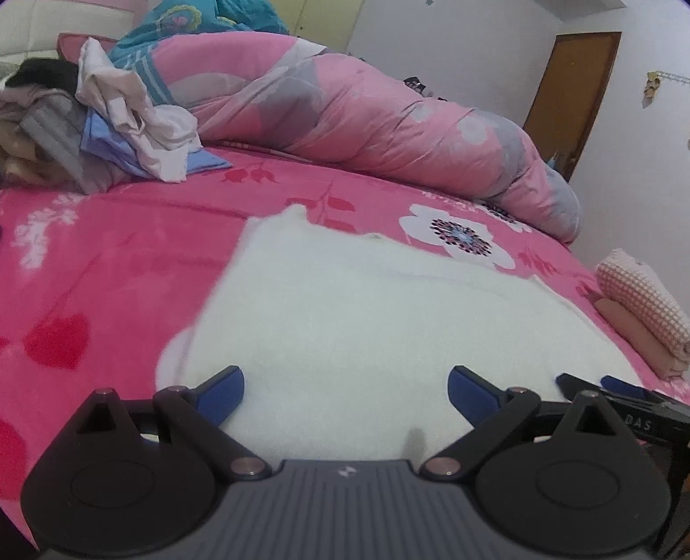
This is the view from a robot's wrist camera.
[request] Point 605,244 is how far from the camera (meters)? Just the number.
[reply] 1.422
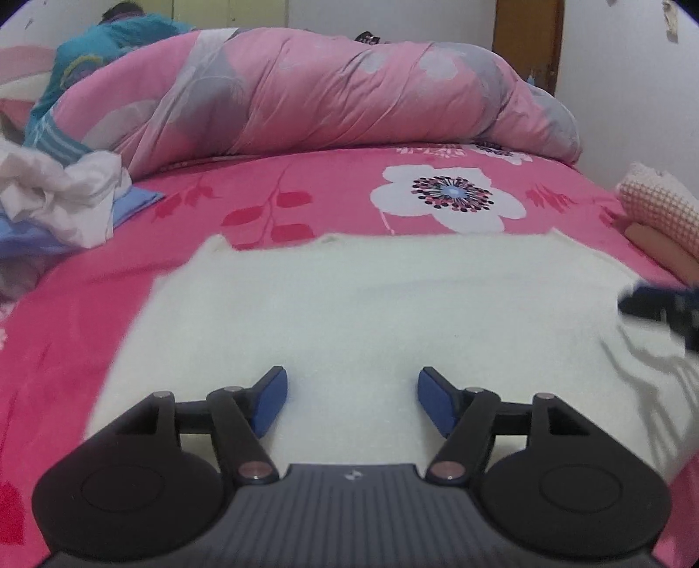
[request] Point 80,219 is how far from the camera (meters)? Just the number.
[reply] 0.309
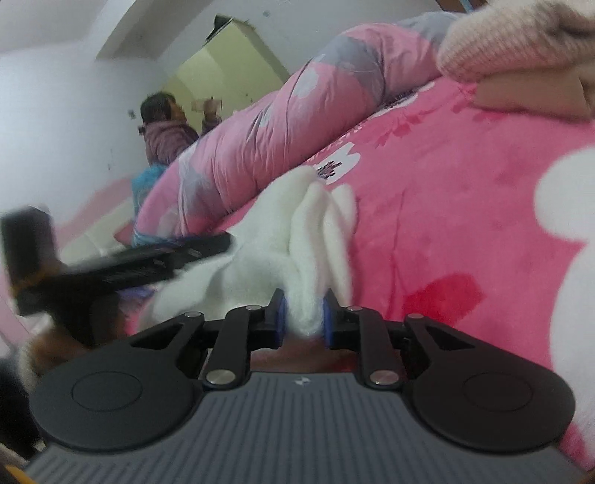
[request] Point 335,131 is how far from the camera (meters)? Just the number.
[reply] 0.731
